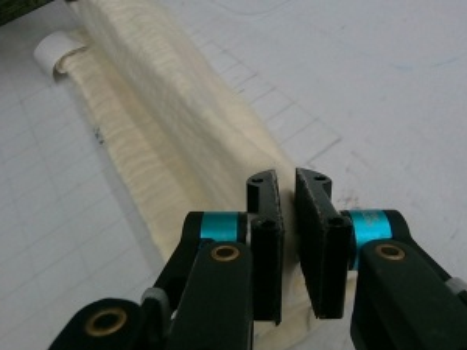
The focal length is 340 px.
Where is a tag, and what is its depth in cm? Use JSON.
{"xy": [50, 52], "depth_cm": 26.5}
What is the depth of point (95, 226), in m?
0.177
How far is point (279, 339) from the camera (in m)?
0.130
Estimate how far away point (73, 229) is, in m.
0.179
